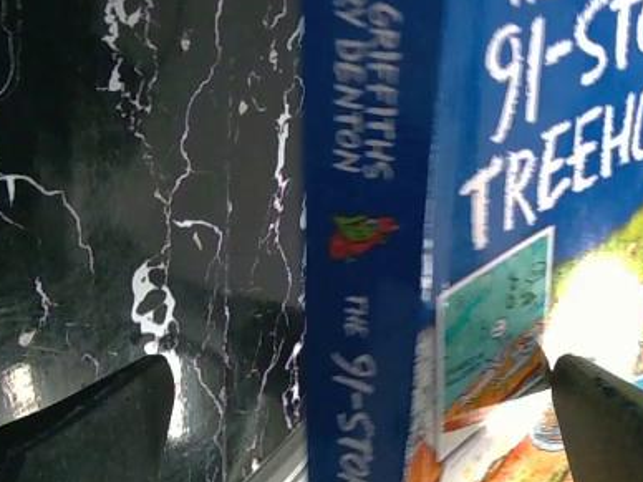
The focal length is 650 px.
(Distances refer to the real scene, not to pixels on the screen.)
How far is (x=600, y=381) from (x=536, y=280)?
0.02m

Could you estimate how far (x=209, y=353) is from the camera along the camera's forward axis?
13.59 inches

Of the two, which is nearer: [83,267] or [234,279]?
[83,267]

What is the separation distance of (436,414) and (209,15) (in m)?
0.20

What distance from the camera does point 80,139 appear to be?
0.23m

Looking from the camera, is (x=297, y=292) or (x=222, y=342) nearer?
(x=222, y=342)

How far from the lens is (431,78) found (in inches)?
3.66

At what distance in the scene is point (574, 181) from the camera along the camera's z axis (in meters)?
0.13

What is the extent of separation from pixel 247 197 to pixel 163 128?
7.4 cm

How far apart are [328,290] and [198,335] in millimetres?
233

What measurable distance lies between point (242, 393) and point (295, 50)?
200 mm

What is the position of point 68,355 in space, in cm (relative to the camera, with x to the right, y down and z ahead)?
(-9.9, 4.5, 25.9)

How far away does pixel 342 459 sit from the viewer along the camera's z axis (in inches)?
4.88

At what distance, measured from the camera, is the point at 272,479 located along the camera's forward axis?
470 millimetres

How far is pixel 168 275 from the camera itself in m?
0.30

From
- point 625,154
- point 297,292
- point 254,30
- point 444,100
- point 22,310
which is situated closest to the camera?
point 444,100

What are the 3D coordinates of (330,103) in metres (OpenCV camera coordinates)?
(0.002, -0.020, 0.098)

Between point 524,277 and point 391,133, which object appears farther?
point 524,277

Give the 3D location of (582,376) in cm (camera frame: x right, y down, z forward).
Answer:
(5.3, 2.7, 12.5)

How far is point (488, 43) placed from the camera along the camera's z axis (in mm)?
99

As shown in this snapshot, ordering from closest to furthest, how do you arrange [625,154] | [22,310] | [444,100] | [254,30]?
[444,100] < [625,154] < [22,310] < [254,30]

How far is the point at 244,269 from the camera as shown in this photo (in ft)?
1.14

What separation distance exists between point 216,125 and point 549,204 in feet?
0.65
